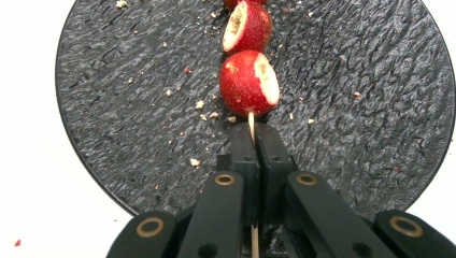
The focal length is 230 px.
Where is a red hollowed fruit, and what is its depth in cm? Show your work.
Location: (248, 84)
Opposite edges: (238, 53), (258, 115)
Size in the image = √((258 - 238)² + (115 - 53)²) = 65 px
Physical size ≈ 2.7 cm
Distance from the camera = focal length · physical size / size in the image = 230 · 2.7 / 65 = 9.6 cm
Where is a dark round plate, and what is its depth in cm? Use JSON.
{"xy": [355, 45], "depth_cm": 14.1}
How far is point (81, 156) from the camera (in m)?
0.10
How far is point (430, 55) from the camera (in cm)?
13.0
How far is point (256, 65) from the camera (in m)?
0.09
